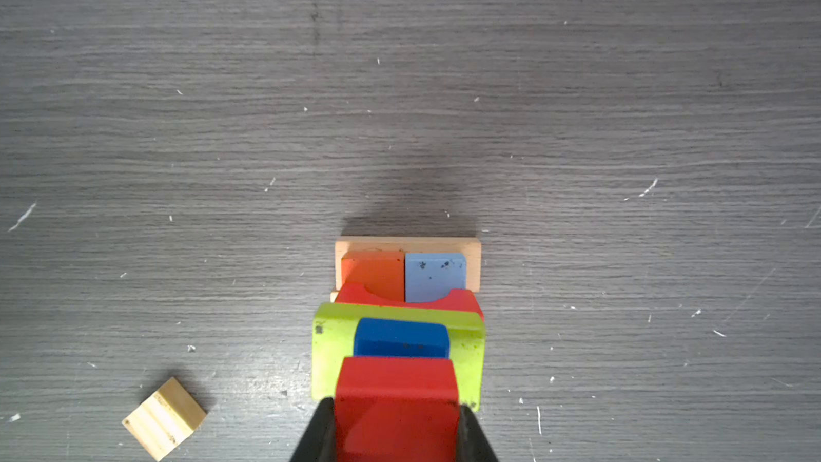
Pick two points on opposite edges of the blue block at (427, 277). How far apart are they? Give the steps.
Actual span ≈ 2.9 cm
Edges: (405, 277), (466, 277)
Span in the image = 466 - 405 = 61 px
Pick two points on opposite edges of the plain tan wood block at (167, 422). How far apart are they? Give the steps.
Actual span ≈ 3.0 cm
Edges: (147, 399), (183, 440)
Span in the image = √((183 - 147)² + (440 - 399)²) = 55 px
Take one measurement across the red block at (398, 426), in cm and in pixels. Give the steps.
Actual span ≈ 2.9 cm
Edges: (336, 425), (457, 428)
Span in the image = √((457 - 336)² + (428 - 425)²) = 121 px
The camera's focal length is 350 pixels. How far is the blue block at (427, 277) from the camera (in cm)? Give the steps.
Depth = focal length · actual span / span in the image = 350 · 2.9 / 61 = 16.6 cm
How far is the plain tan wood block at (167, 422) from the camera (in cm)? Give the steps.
Depth = focal length · actual span / span in the image = 350 · 3.0 / 55 = 19.1 cm
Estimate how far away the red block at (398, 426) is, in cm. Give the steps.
Depth = focal length · actual span / span in the image = 350 · 2.9 / 121 = 8.4 cm
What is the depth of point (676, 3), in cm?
16.8
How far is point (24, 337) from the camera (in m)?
0.21
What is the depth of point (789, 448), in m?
0.20
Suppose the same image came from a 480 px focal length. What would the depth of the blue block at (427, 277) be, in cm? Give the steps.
Depth = focal length · actual span / span in the image = 480 · 2.9 / 61 = 22.8 cm
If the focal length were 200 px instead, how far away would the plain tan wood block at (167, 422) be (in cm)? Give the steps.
Depth = focal length · actual span / span in the image = 200 · 3.0 / 55 = 10.9 cm
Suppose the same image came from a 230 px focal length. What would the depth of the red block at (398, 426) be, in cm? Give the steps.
Depth = focal length · actual span / span in the image = 230 · 2.9 / 121 = 5.5 cm
